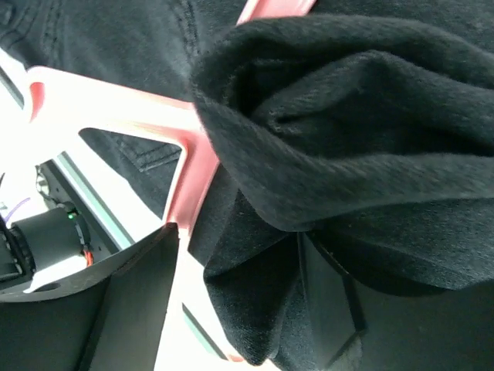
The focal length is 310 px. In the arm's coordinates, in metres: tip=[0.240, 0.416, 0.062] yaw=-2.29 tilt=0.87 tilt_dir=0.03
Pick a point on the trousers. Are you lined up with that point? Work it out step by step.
Trousers: pixel (347, 116)
Going straight down, the gripper lands at: (237, 227)
Gap right in the image ~ 0.053 m
Gap up in the image ~ 0.055 m
Image right, in the arm's axes = (cos(yaw), sin(yaw)) = (cos(-2.29), sin(-2.29)) = (-0.659, -0.752)
Image up, in the arm's axes = (-sin(yaw), cos(yaw)) = (0.752, -0.659)
Move = gap right * image right + gap up * image up = 0.053 * (-0.659, -0.752) + 0.055 * (0.752, -0.659) = (0.006, -0.076) m
Goal = tip + move = (0.240, 0.416) + (0.006, -0.076) = (0.246, 0.340) m
Length of the move = sqrt(0.006**2 + (-0.076)**2) = 0.076 m
Lined up (within 0.02 m)? 0.076 >= 0.02, so no
